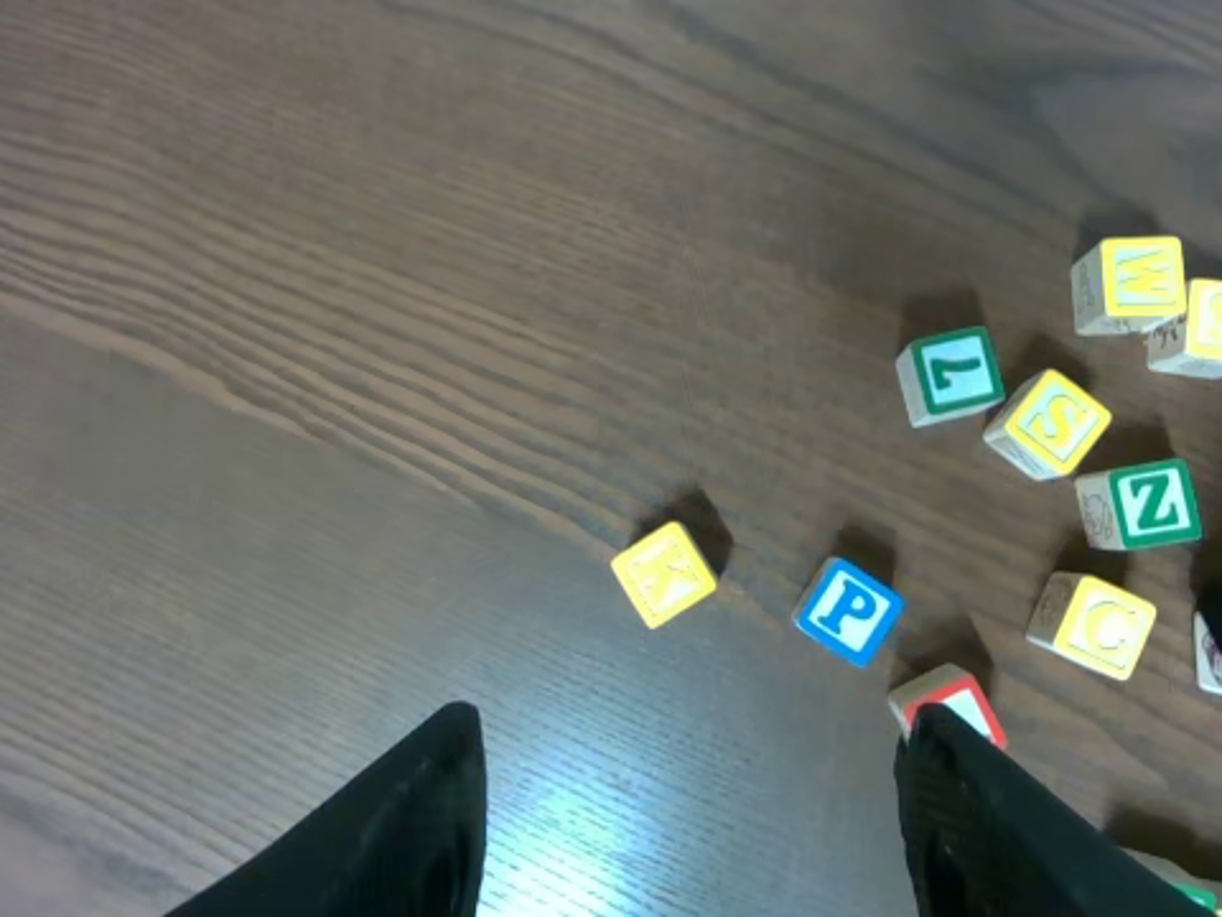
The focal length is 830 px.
Q1. A gripper sweeps horizontally across the image from the right edge to the left edge. Which does it pass first, the block located at column 1045, row 431 or the yellow-faced cube located at column 665, row 574?
A: the block B: the yellow-faced cube
A1. A: the block

Q2. If I put my fingers on the left side of the block located at column 1045, row 431, from the camera's view, are they between the block located at column 1045, row 431 and the yellow-faced cube located at column 665, row 574?
A: no B: yes
A2. B: yes

